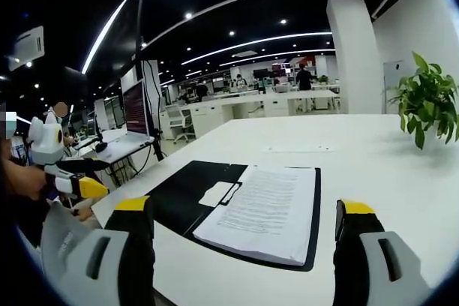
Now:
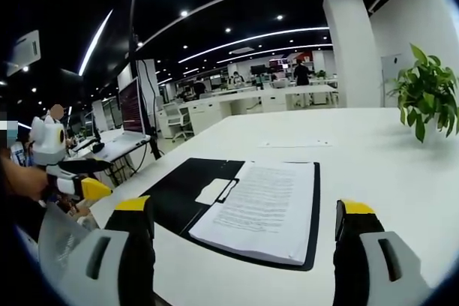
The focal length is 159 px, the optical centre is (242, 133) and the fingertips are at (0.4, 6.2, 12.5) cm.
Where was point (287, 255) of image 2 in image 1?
[288, 255]
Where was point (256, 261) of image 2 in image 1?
[257, 261]
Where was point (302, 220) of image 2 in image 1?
[303, 223]
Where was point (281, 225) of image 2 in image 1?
[283, 227]
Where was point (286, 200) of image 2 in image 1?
[287, 204]
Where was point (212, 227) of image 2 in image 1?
[216, 228]
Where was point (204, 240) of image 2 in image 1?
[208, 241]
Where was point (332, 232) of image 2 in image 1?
[332, 232]
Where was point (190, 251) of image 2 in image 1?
[193, 251]
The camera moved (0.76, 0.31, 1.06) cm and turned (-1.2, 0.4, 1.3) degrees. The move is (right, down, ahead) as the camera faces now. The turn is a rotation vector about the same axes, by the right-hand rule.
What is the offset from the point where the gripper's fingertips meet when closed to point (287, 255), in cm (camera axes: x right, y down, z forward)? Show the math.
Same point in image 1: (288, 255)
Lens distortion: too large to triangulate
Estimated depth ≈ 17.7 cm
Right of the camera ≈ 6.8 cm
Down from the camera ≈ 18.1 cm
From the fingertips = (right, down, depth) - fingertips = (6.8, 18.1, 17.7) - (0.4, 6.2, 12.5) = (6.4, 11.9, 5.2) cm
Would closing now pinch that exact spot? no
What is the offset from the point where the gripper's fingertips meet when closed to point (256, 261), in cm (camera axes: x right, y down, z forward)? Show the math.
Same point in image 1: (257, 261)
Lens distortion: too large to triangulate
Estimated depth ≈ 18.9 cm
Right of the camera ≈ 2.2 cm
Down from the camera ≈ 20.2 cm
From the fingertips = (right, down, depth) - fingertips = (2.2, 20.2, 18.9) - (0.4, 6.2, 12.5) = (1.8, 14.0, 6.4) cm
Would closing now pinch that exact spot? no
